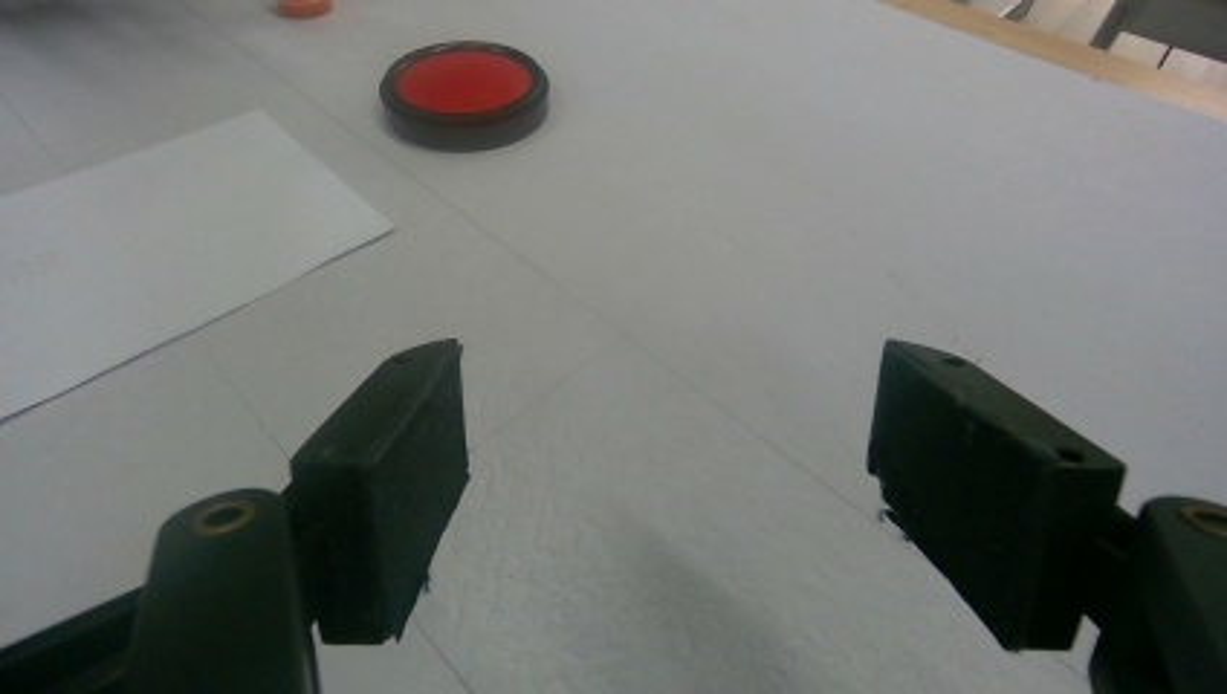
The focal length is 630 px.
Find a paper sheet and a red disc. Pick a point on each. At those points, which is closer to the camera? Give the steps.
Paper sheet: at (151, 241), depth ~ 20.7 cm
Red disc: at (461, 79), depth ~ 26.1 cm
Compare the depths: 20.7 < 26.1
Closer to the camera: paper sheet
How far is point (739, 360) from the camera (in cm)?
18.5
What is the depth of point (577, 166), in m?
0.245
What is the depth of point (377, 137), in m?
0.252
